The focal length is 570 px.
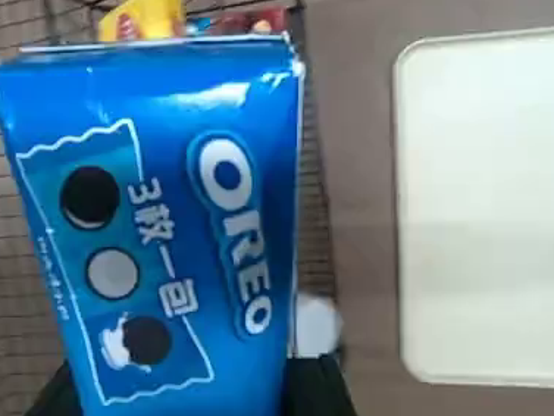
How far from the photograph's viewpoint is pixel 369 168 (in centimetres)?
65.0

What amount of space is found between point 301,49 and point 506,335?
0.393 metres

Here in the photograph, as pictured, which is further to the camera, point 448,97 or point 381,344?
point 381,344

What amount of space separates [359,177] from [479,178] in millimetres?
129

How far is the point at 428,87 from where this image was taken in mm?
628

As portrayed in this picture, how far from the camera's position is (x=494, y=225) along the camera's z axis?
0.635m

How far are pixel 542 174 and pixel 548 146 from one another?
0.030m

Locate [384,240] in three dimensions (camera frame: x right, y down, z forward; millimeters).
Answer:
(121, 37, 657)

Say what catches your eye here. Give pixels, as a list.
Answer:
- Oreo cookies (153, 269)

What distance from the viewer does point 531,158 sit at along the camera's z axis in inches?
24.41

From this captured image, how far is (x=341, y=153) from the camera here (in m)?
0.652

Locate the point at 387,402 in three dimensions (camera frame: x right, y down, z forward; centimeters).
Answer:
(12.8, 22.8, 68.0)

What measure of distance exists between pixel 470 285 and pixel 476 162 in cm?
13.7

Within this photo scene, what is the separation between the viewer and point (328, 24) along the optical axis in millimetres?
637

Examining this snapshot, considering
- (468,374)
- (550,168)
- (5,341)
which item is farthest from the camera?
(5,341)

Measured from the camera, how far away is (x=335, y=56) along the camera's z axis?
639 millimetres

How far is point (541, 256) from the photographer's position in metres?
0.631

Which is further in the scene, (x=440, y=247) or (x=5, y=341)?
(x=5, y=341)
